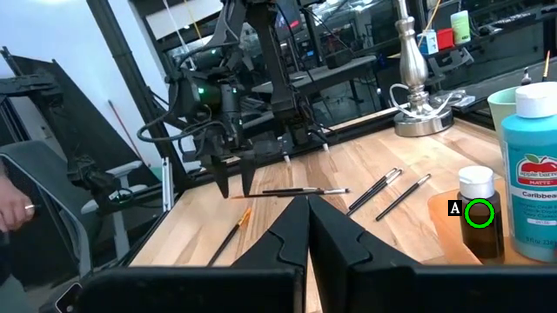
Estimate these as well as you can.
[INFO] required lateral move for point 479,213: right
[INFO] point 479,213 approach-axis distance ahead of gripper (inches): 5
